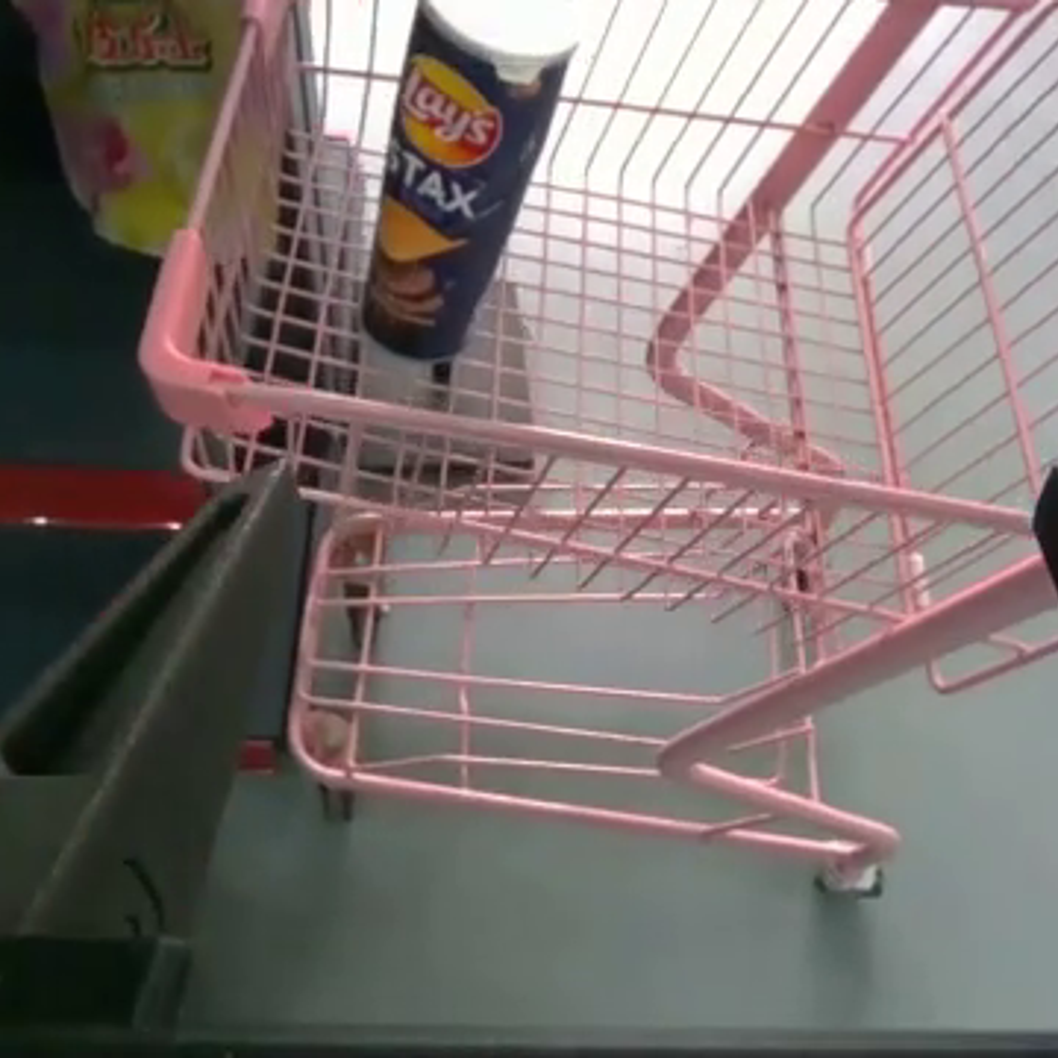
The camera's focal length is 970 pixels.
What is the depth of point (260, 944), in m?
0.953
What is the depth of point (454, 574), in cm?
115.1
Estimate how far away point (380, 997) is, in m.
0.954
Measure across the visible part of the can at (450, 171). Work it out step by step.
Real size ≈ 6.4 cm
Opposite edges: (388, 154), (523, 192)
Size in the image = √((523 − 388)² + (192 − 154)²) = 140 px
